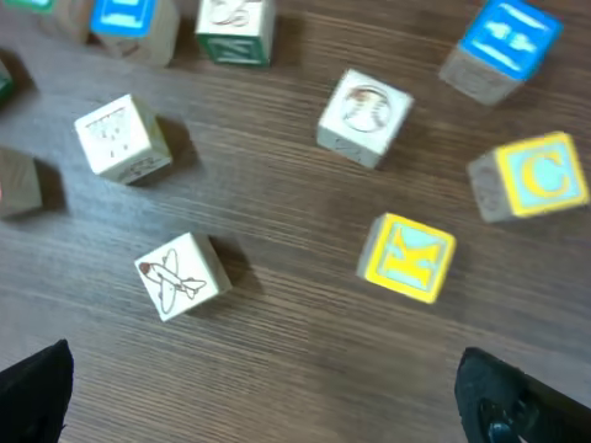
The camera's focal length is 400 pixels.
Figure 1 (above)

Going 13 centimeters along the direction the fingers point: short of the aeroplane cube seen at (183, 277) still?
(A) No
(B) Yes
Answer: (A) No
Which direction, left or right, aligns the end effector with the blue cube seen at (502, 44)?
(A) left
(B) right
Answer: (B) right
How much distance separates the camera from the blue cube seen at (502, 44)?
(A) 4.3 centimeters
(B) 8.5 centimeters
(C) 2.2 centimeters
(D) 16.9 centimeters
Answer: (D) 16.9 centimeters
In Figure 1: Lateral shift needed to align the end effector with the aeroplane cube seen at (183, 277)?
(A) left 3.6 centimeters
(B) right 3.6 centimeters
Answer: (A) left 3.6 centimeters
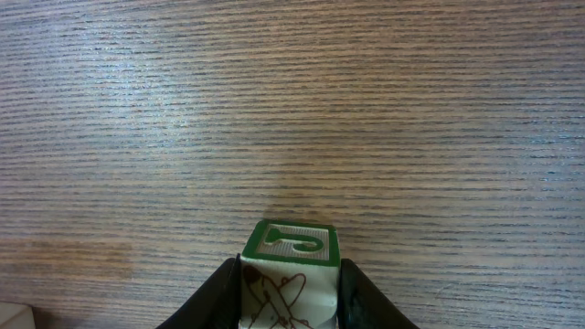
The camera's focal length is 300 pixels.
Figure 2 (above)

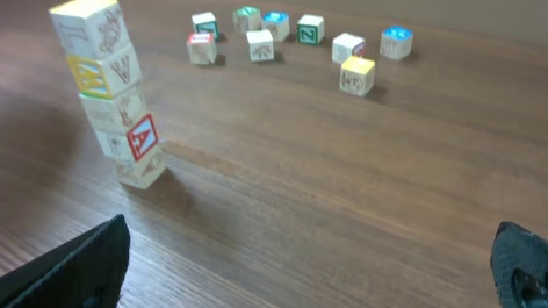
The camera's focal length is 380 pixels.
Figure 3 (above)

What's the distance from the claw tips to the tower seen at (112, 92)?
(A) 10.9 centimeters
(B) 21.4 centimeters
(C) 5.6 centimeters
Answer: (B) 21.4 centimeters
